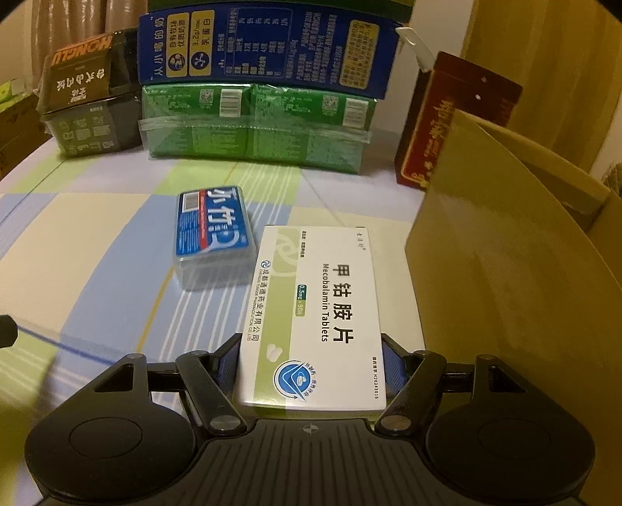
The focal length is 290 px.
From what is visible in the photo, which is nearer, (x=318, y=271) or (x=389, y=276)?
(x=318, y=271)

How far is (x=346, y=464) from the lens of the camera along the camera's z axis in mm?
46

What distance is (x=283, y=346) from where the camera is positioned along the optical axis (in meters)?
0.13

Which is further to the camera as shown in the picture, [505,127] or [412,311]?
[505,127]

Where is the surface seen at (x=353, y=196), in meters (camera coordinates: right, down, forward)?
(0.045, -0.076, 0.292)

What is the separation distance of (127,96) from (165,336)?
303mm

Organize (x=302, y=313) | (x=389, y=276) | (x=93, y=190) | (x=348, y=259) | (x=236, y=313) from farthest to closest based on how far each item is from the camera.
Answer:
(x=93, y=190) > (x=389, y=276) > (x=236, y=313) > (x=348, y=259) > (x=302, y=313)

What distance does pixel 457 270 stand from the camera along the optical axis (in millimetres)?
149

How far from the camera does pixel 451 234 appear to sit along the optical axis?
159 mm

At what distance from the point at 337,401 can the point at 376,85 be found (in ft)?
0.93

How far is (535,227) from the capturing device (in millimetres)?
84

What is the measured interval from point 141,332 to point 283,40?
0.28m

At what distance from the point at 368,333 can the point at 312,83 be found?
252 mm

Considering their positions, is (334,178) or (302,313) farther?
(334,178)

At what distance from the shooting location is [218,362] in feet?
0.33

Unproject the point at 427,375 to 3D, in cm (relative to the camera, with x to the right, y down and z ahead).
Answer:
(3.5, 3.1, 7.8)

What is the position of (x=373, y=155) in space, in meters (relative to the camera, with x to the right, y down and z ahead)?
(0.087, -0.159, 0.377)

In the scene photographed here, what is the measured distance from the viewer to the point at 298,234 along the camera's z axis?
172 mm

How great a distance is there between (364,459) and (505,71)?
2.020 ft

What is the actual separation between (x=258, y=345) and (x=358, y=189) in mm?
228

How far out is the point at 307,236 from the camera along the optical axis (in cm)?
17.1

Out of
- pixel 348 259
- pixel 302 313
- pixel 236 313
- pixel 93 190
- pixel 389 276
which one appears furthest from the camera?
pixel 93 190

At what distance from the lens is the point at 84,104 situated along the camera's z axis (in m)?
0.24
